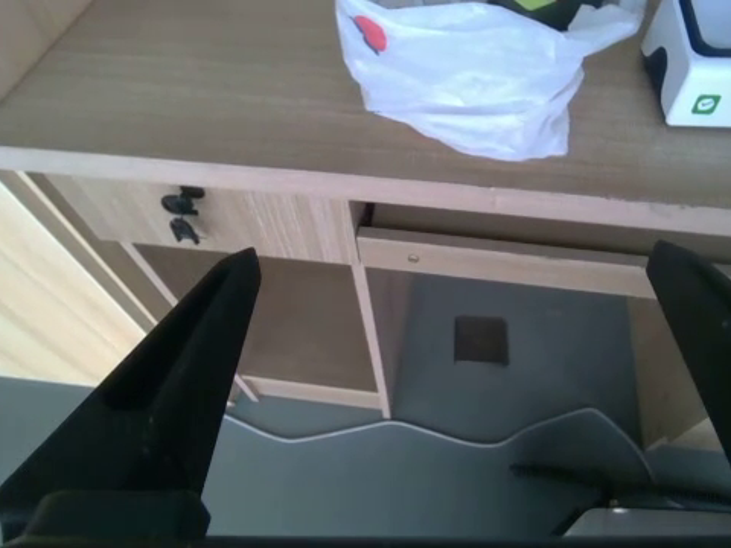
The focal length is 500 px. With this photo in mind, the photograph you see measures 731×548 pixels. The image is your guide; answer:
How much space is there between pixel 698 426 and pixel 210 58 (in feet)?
2.94

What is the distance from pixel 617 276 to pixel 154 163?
431mm

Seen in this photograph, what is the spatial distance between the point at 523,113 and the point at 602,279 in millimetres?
212

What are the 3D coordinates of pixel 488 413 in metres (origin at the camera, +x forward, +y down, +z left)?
(0.977, 0.278, -0.243)

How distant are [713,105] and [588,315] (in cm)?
76.6

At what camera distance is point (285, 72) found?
480 mm

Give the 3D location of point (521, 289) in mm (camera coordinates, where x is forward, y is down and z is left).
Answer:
(1141, 38, -362)

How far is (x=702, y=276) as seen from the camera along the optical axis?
0.10 metres

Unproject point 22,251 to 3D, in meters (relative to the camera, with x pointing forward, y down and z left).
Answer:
(0.615, -0.026, 0.402)

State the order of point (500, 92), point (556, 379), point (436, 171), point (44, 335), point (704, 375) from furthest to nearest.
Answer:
1. point (556, 379)
2. point (44, 335)
3. point (436, 171)
4. point (500, 92)
5. point (704, 375)

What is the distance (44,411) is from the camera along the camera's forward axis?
1121 mm

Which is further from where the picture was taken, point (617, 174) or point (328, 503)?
point (328, 503)

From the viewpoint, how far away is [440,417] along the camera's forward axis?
983mm

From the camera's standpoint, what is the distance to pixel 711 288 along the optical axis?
0.10 m

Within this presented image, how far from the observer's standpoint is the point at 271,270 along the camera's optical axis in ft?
3.51

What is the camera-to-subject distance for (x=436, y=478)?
3.012ft

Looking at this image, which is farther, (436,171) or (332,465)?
(332,465)

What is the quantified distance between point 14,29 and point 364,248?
1.254 ft

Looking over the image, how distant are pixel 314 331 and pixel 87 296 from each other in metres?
0.41

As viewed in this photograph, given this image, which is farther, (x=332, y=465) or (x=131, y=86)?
(x=332, y=465)

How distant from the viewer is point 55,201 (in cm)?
55.0

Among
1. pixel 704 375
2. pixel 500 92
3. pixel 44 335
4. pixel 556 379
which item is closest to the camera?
pixel 704 375

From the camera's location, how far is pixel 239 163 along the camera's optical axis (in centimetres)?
41.3
